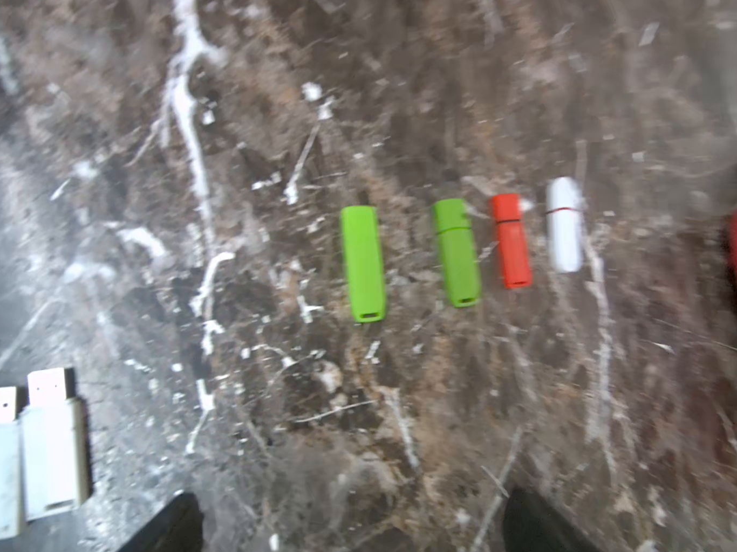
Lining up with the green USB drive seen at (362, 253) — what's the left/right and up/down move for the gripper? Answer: right by 2mm, up by 24mm
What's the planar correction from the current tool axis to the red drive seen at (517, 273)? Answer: right by 97mm, up by 4mm
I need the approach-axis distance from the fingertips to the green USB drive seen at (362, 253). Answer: about 121mm
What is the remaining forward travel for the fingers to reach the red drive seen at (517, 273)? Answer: about 146mm
